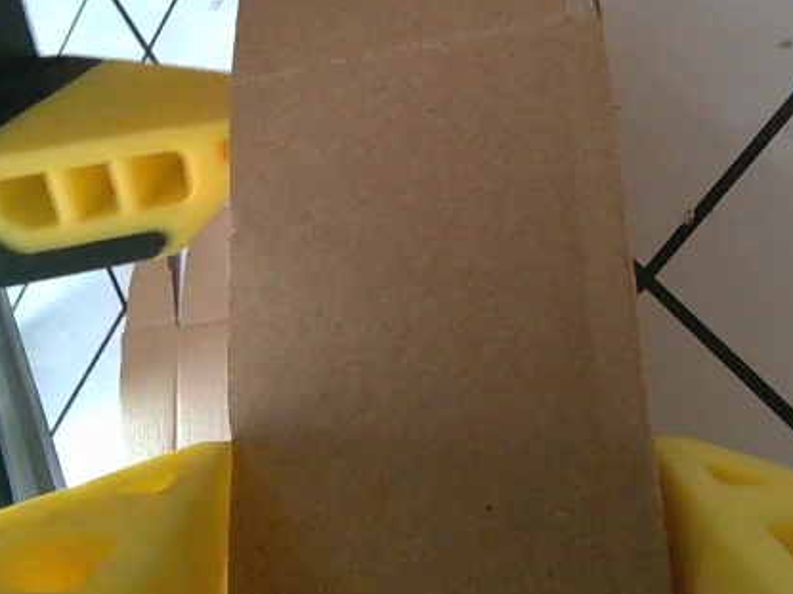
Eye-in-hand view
The horizontal and vertical correction to target the tall brown cardboard strip at (432, 312) is 0 in to the left and 1 in up.
